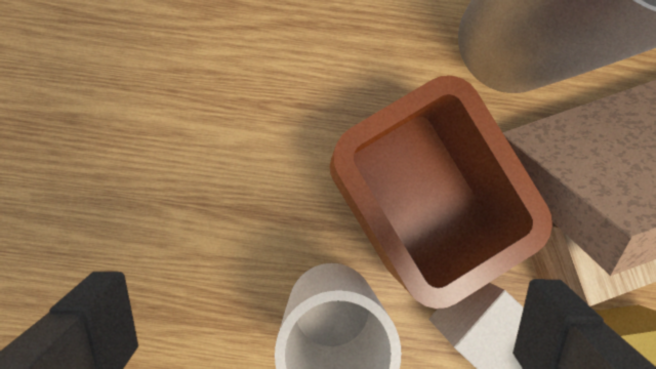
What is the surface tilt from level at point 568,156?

Roughly 48°.

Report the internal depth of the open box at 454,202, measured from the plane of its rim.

Roughly 4.1 centimeters.

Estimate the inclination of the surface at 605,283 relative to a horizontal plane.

Roughly 0°.

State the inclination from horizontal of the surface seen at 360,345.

Roughly 89°.

